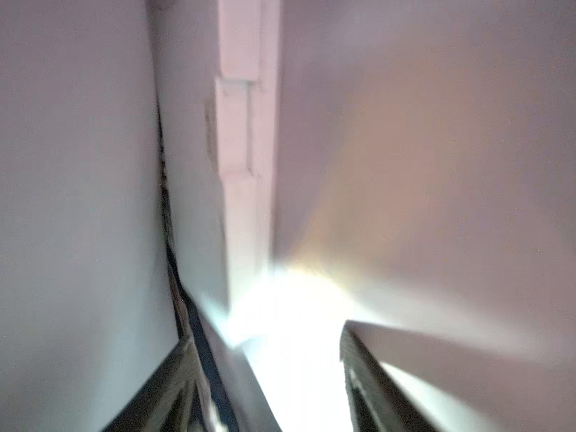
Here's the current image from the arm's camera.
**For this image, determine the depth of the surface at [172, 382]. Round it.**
0.07m

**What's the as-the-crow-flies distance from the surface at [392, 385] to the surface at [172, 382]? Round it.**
0.06m

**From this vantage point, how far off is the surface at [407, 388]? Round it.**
0.09m

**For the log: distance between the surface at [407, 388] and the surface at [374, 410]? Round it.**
0.02m

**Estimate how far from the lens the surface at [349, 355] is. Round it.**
0.09m

